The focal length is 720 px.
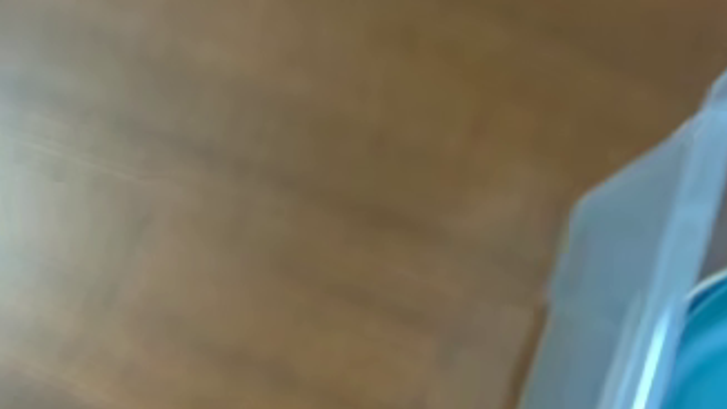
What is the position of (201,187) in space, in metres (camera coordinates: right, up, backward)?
(-0.085, 0.009, -0.370)

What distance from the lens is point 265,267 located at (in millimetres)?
368

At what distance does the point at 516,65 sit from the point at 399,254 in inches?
5.18

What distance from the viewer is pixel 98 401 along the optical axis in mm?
336

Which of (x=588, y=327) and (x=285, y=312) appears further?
(x=285, y=312)

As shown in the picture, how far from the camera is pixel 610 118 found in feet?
1.411

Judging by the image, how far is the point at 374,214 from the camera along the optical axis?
38.7cm

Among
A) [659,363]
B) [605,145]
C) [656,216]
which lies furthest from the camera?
[605,145]

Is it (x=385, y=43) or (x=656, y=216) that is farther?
(x=385, y=43)

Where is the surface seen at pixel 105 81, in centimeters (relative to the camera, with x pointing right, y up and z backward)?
(-13.7, 6.5, -37.2)

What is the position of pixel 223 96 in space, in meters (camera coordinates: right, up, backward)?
(-0.076, 0.058, -0.384)

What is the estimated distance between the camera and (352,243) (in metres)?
0.381

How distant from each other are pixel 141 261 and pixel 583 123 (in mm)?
257

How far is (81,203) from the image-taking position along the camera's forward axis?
35.5cm

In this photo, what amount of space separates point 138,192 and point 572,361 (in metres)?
0.222

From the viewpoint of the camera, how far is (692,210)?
0.278 metres

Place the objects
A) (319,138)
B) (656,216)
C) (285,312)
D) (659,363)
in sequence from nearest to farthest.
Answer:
(659,363) < (656,216) < (285,312) < (319,138)

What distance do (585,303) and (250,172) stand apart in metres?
0.176

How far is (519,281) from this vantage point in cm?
39.7

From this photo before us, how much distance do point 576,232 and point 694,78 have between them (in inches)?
5.27

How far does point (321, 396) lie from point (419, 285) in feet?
0.254

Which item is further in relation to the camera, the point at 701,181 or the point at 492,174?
the point at 492,174

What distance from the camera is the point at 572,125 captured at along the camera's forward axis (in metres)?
0.424
